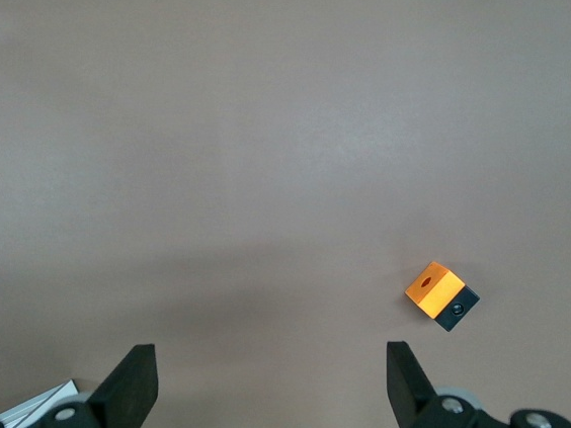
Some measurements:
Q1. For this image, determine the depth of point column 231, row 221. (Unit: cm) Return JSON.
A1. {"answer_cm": 65.1}

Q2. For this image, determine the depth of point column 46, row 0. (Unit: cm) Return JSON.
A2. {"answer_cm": 63.0}

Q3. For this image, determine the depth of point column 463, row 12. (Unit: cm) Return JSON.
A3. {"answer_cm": 60.7}

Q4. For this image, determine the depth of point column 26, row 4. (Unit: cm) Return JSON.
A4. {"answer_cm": 63.2}

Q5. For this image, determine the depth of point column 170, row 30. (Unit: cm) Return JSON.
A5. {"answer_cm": 62.7}

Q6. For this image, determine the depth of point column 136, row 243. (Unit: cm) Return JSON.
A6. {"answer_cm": 66.0}

